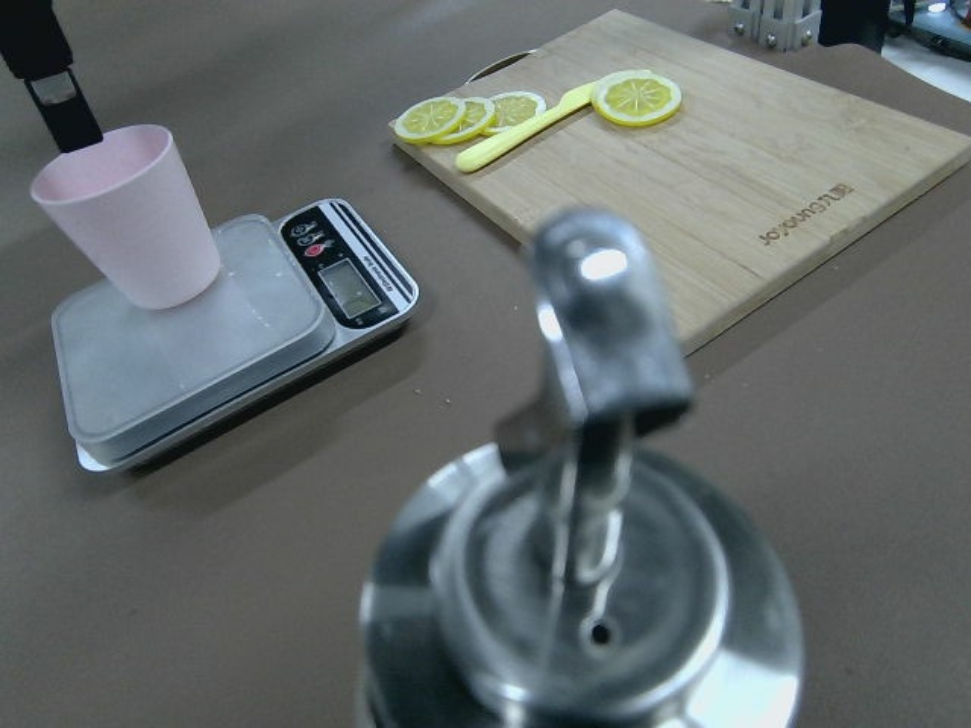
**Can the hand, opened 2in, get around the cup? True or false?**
False.

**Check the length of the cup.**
3.9in.

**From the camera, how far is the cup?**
13.7in.

